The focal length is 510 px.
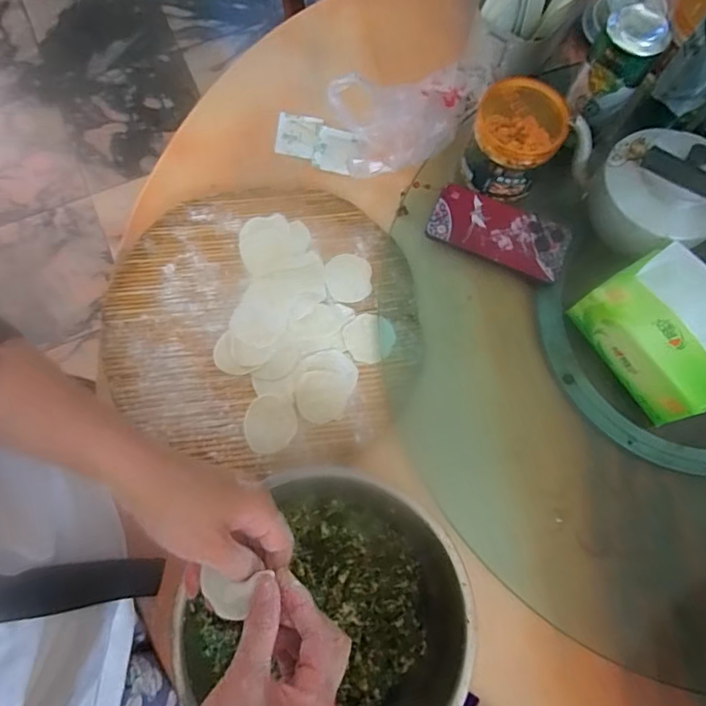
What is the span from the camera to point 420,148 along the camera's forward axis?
629 millimetres

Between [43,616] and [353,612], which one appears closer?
[43,616]

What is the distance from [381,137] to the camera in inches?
24.42

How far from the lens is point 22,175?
4.776 feet

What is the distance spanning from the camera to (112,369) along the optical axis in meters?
0.566

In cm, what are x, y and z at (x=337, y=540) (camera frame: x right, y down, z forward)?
(-1.6, 18.8, 51.1)

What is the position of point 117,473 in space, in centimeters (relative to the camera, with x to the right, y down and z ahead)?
(-14.3, 7.4, 31.0)

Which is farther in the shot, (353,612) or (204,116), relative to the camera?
(204,116)

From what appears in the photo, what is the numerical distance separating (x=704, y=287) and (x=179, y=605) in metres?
0.568

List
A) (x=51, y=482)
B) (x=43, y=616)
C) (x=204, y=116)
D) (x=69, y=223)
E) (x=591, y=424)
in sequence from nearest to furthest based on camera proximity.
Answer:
1. (x=43, y=616)
2. (x=51, y=482)
3. (x=591, y=424)
4. (x=204, y=116)
5. (x=69, y=223)

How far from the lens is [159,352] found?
1.880ft

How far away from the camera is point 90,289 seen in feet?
4.523

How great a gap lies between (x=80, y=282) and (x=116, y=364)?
3.159 feet

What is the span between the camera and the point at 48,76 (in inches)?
61.99

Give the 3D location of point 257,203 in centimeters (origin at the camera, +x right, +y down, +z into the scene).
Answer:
(-11.9, -18.6, 63.6)

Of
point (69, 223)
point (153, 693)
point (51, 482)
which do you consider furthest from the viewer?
point (69, 223)

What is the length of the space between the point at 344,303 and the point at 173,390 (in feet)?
0.705

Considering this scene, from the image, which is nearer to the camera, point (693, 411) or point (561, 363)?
point (693, 411)

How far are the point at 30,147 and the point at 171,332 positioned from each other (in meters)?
1.294

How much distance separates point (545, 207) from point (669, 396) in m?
0.321

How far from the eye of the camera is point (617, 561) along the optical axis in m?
0.526

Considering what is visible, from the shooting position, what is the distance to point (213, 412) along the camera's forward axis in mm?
557

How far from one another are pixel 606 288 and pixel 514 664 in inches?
15.28
